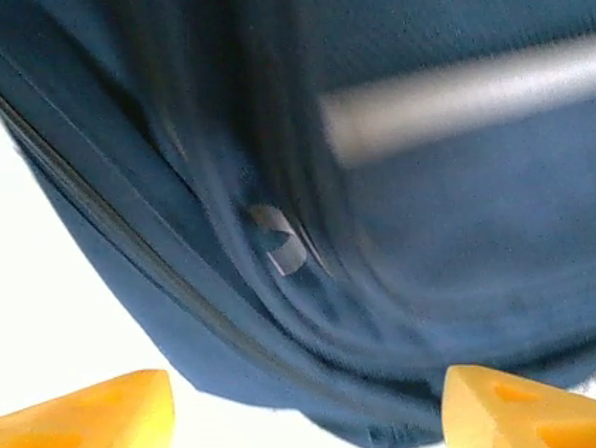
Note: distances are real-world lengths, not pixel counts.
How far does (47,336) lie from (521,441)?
15.7 centimetres

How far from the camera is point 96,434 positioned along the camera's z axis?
0.071m

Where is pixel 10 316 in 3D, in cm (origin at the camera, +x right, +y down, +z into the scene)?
(-8.9, 2.9, 17.2)

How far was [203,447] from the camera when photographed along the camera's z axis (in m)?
0.235

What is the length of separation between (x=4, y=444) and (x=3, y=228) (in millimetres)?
108

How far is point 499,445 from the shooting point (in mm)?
71

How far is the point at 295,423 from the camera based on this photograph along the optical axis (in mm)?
264

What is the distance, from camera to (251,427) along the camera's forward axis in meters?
0.248

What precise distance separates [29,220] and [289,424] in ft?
0.509

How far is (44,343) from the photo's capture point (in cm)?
18.1

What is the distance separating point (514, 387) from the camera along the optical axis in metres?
0.082

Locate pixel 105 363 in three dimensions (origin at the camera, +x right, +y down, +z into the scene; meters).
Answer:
(-0.068, 0.049, 0.196)

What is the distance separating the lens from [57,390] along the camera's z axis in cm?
18.9

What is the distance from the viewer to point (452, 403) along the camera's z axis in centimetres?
9.0

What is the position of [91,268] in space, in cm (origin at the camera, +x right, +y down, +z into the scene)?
(-6.8, 1.5, 18.2)

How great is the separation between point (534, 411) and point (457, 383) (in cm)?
1.5

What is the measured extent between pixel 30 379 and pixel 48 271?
3.7cm
